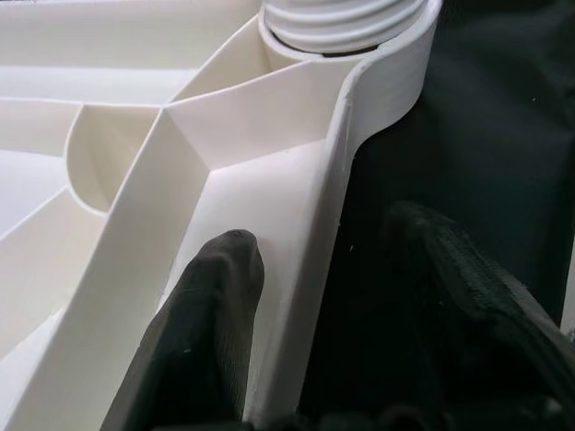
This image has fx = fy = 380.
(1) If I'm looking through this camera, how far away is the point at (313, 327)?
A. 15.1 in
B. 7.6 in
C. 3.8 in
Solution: C
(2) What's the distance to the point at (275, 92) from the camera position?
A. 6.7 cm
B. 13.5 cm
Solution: B
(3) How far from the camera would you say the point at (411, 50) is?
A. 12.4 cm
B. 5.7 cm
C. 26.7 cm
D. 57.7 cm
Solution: A
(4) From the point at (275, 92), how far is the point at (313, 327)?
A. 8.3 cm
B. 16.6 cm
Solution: A
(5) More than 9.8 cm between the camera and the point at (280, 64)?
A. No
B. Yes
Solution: B
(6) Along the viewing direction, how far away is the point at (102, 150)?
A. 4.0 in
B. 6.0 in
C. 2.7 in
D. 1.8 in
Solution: B
